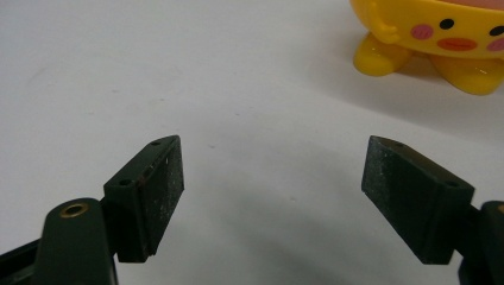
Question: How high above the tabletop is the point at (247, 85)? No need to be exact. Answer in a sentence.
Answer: It's 0 cm up.

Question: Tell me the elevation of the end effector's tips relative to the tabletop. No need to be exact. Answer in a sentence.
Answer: The drop is 3 cm.

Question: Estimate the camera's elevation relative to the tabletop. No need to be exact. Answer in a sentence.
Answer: It's 13 cm up.

